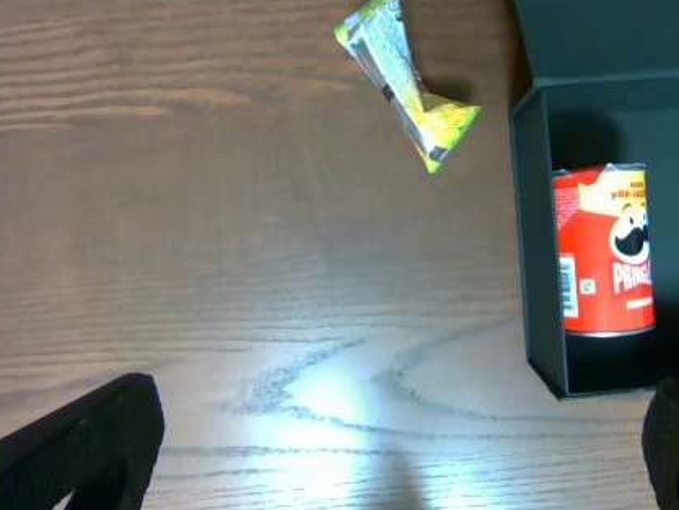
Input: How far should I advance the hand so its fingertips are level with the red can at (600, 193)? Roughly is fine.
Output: 22 cm
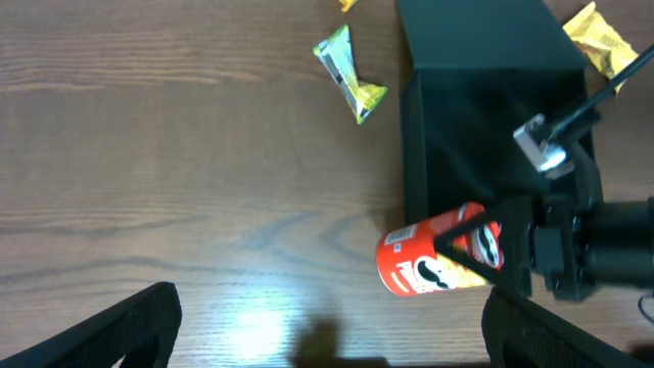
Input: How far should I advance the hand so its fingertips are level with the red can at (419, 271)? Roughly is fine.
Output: 17 cm
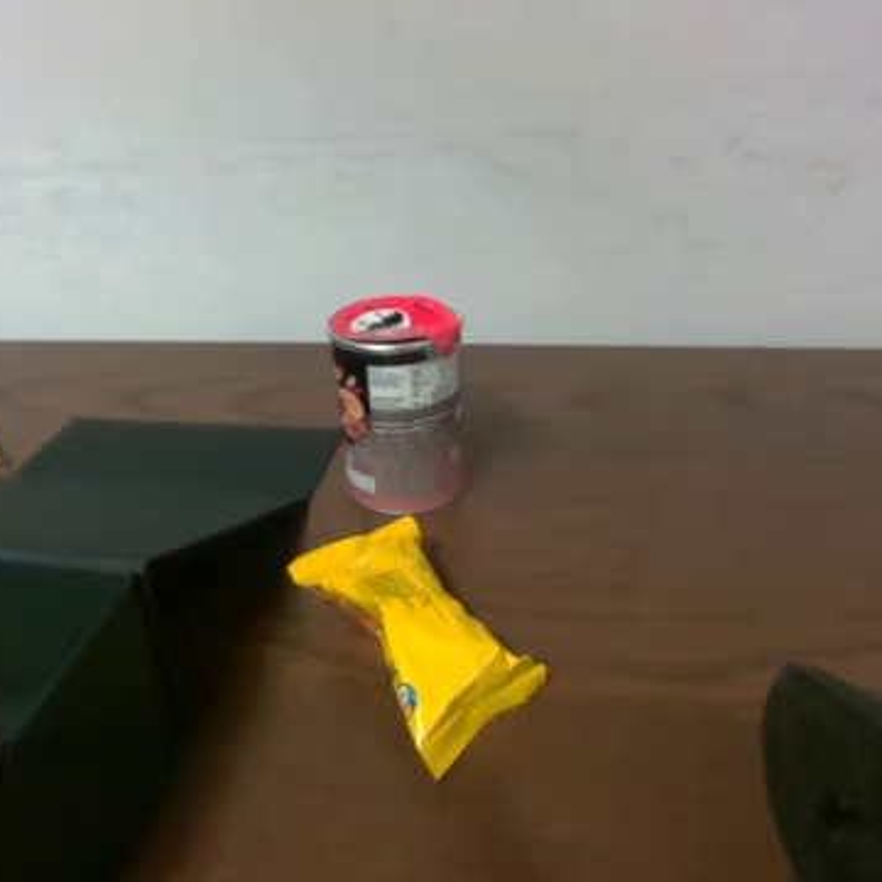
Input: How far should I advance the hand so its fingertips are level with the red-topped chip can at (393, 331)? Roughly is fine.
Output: 31 cm
